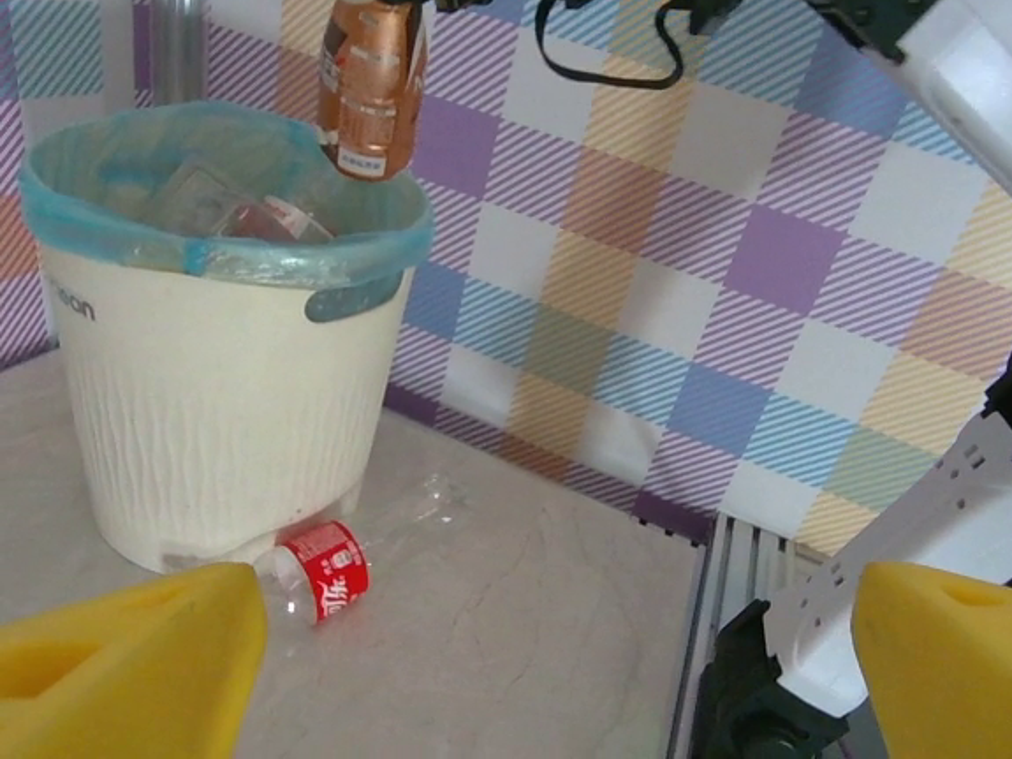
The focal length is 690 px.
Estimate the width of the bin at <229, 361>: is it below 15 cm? nope
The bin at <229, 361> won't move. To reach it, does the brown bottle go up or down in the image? down
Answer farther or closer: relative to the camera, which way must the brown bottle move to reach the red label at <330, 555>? farther
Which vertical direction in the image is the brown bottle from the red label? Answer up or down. up
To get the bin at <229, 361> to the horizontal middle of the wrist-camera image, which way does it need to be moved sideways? right
